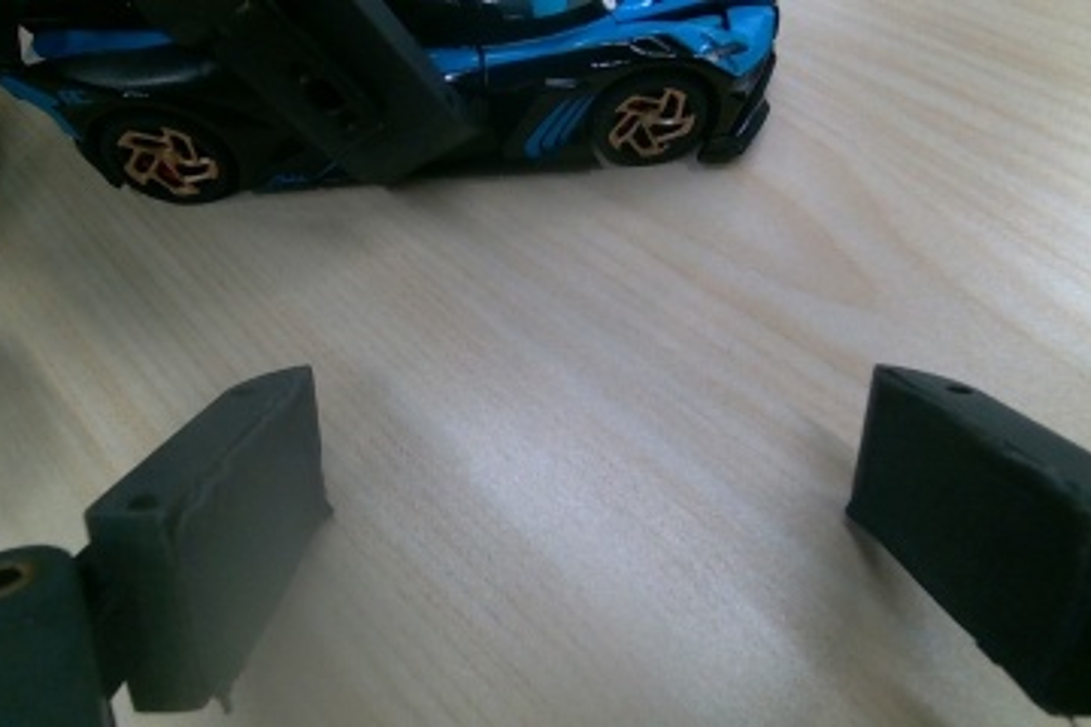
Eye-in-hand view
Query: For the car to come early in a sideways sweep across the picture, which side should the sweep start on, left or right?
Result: left
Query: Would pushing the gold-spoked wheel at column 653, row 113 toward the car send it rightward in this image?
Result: no
